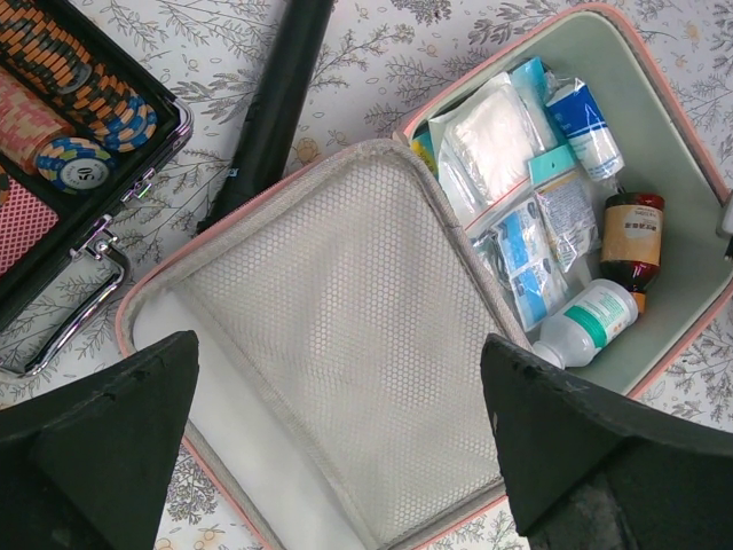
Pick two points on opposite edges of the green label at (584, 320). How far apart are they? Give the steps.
Real size ≈ 3.7 cm
Opposite edges: (571, 307), (606, 342)
Size in pixels = √((606 - 571)² + (342 - 307)²) = 49 px
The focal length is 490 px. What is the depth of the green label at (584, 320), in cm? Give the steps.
Distance from the camera = focal length × real size / size in pixels = 490 × 3.7 / 49 = 37.0 cm
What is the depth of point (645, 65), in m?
0.372
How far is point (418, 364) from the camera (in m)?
0.317
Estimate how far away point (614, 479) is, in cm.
7.5
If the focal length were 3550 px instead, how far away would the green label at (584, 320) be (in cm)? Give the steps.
Distance from the camera = focal length × real size / size in pixels = 3550 × 3.7 / 49 = 268.1 cm
